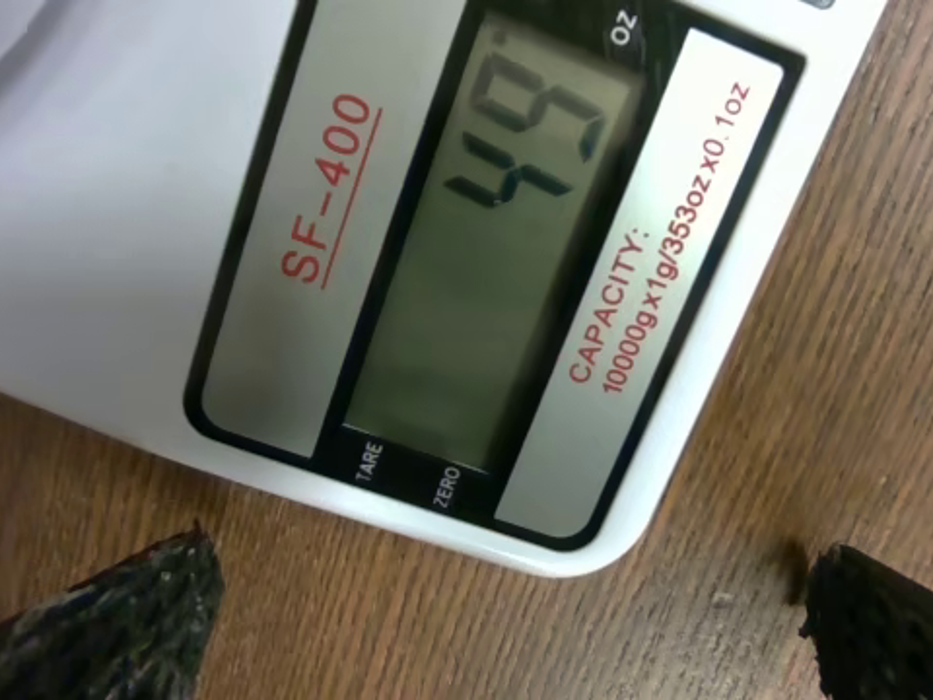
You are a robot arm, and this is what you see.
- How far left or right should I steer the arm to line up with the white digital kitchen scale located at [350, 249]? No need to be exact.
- left by 2 centimeters
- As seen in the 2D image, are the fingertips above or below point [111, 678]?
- above
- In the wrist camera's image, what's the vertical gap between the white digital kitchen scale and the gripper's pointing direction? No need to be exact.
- up by 5 centimeters
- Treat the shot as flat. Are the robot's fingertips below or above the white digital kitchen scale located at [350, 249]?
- below
